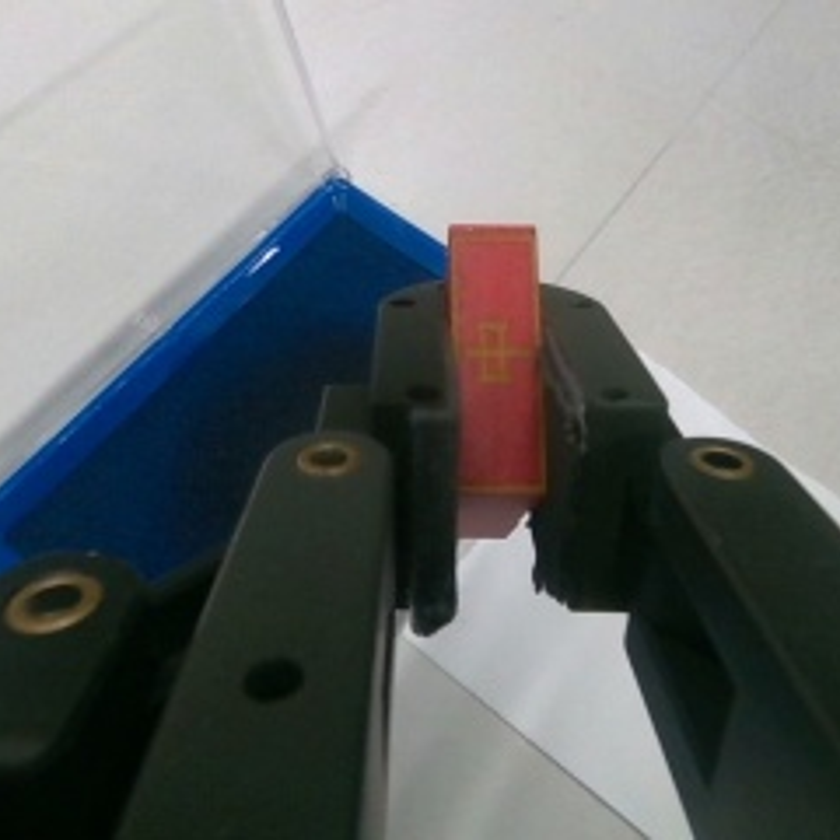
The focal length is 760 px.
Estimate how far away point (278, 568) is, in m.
0.064
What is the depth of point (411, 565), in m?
0.089
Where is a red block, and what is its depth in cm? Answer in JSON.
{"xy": [495, 250], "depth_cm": 10.6}
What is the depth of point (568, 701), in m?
0.175
